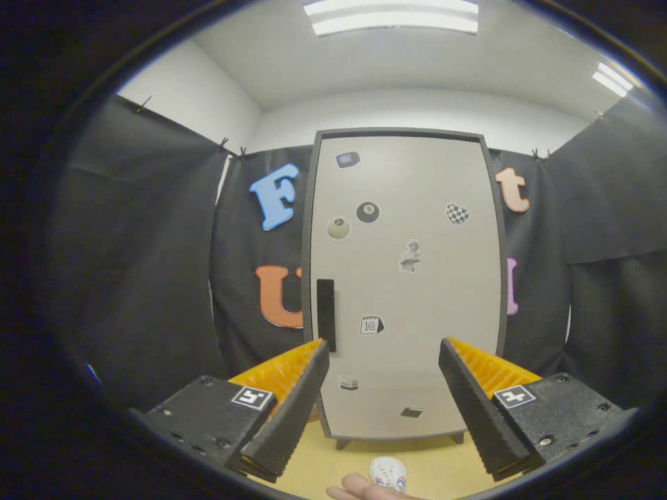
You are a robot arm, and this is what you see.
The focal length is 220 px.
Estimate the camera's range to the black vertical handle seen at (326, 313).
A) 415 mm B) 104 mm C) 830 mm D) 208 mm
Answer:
A)
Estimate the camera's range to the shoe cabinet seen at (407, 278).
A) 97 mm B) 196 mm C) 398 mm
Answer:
C)
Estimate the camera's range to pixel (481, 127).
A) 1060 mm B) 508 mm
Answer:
A)
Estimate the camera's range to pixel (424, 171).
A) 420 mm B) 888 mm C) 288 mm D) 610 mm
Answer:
A)
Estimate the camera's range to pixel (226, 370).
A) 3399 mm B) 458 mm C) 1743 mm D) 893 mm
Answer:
D)
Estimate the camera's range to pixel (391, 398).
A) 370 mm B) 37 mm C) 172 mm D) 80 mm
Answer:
A)
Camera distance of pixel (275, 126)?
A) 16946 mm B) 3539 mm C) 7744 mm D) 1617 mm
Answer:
D)
